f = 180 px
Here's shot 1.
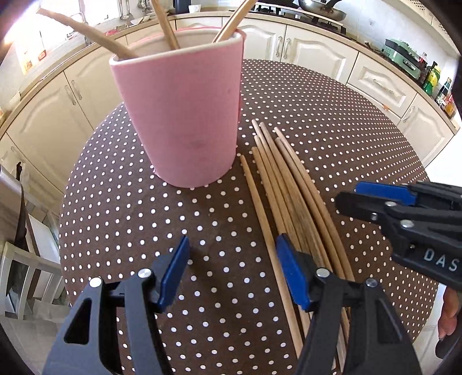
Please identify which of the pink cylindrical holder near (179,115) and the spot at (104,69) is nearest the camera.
the pink cylindrical holder near (179,115)

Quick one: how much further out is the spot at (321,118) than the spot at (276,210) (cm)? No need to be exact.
7cm

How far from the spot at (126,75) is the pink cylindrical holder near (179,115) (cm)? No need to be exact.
4cm

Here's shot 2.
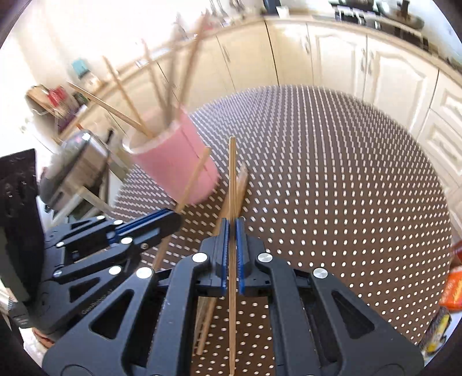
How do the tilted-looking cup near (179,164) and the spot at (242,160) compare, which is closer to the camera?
the tilted-looking cup near (179,164)

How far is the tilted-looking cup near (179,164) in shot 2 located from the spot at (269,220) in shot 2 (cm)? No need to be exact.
11cm

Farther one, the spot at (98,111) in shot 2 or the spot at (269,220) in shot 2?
the spot at (98,111) in shot 2

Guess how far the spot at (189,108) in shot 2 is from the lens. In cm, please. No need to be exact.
115cm

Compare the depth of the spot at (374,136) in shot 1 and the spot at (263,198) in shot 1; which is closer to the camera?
the spot at (263,198) in shot 1

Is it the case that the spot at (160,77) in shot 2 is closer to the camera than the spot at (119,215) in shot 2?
no

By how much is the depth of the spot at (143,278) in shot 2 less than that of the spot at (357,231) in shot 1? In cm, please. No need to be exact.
7cm

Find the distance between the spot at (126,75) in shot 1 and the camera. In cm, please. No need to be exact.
6cm

